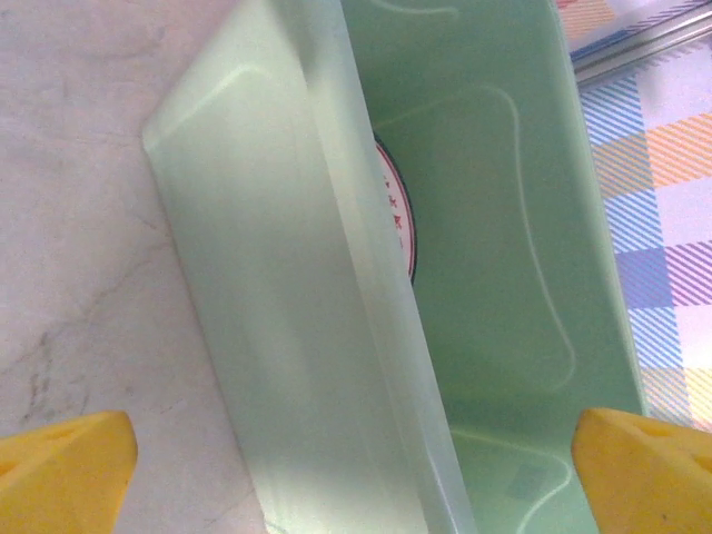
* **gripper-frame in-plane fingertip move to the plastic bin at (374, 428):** Right: 9 millimeters, down: 60 millimeters
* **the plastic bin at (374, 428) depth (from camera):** 171 millimeters
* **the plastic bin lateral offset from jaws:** Right: 9 millimeters
